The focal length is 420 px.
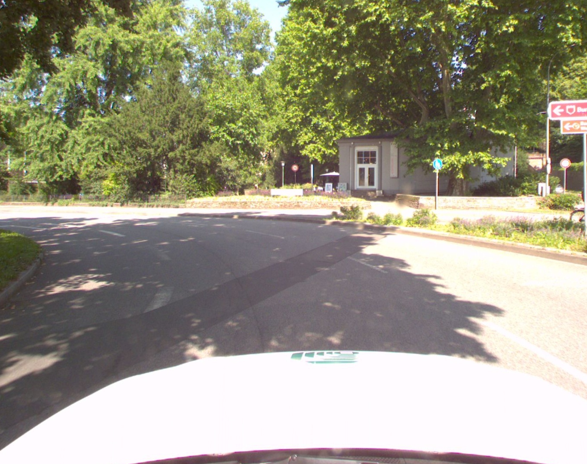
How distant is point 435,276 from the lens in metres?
7.28

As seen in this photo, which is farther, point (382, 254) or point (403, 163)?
point (403, 163)

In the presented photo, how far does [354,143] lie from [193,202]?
15.3 m

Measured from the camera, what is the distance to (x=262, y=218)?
21.2 m

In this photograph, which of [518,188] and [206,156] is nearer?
[518,188]

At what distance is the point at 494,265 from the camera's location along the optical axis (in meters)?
8.05

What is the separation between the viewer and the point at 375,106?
34556 millimetres

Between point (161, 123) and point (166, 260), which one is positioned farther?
point (161, 123)

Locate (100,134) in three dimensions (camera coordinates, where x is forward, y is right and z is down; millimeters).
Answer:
(36344, -16350, -8276)

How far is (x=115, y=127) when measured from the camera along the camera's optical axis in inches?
1234

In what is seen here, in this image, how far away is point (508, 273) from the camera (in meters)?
7.31

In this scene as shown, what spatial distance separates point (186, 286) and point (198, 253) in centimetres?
354

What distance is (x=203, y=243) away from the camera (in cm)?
1247

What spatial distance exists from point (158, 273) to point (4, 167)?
144ft

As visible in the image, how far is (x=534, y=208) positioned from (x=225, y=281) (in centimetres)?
2234

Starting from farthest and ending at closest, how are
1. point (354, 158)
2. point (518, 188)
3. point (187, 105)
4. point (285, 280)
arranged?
point (354, 158)
point (187, 105)
point (518, 188)
point (285, 280)

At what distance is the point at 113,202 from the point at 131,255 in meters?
26.9

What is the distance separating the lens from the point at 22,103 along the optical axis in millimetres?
36808

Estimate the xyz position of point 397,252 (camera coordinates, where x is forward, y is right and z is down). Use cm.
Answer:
(994, 249, 47)

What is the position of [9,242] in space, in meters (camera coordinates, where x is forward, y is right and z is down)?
(12.33, -7.88, 0.25)

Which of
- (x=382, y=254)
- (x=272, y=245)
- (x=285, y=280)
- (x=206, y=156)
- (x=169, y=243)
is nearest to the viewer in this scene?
(x=285, y=280)

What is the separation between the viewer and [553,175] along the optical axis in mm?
29463

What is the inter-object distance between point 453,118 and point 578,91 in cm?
5884
